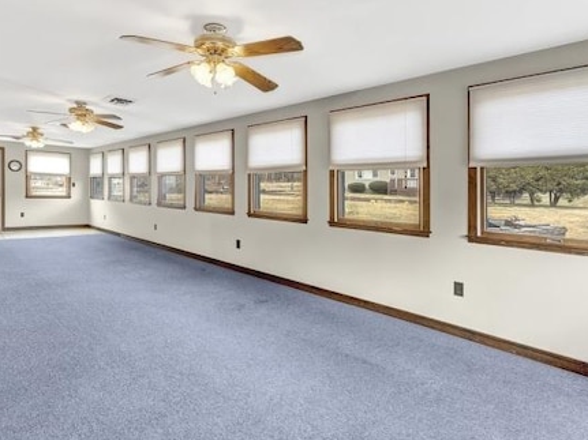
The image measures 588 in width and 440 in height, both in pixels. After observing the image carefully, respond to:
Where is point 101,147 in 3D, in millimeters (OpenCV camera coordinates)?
(-5119, -1917, 9787)

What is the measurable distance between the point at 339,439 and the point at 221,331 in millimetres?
1609

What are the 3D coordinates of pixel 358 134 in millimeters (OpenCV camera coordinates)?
(680, -949, 4328)

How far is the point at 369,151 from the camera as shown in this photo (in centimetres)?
424

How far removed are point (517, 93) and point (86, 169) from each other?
10577 mm

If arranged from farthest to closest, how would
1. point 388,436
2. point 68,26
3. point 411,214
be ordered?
1. point 411,214
2. point 68,26
3. point 388,436

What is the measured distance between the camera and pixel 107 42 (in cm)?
285

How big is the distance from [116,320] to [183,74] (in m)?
2.47

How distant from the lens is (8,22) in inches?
95.7

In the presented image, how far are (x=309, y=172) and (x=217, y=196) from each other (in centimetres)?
216

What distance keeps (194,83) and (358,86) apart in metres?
1.75

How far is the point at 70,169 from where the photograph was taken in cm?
1019

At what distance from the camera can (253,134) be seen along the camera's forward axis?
557 cm

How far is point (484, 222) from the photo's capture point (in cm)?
359

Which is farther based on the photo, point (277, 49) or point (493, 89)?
point (493, 89)

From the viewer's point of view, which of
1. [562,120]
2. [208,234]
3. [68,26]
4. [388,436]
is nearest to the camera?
[388,436]

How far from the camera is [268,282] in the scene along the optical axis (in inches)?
208

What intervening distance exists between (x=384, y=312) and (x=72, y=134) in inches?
276

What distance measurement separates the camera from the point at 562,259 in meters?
3.15

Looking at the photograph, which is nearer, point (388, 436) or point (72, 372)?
point (388, 436)

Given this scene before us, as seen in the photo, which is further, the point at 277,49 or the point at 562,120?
the point at 562,120

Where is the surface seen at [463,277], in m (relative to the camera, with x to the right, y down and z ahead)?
(1.46, 0.49, 3.64)

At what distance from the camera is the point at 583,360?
3058 millimetres
